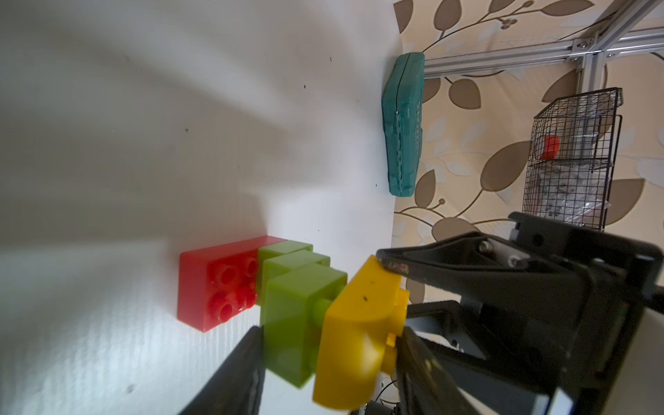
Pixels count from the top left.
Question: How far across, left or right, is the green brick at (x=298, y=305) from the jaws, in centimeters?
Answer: Left 1.1 centimeters

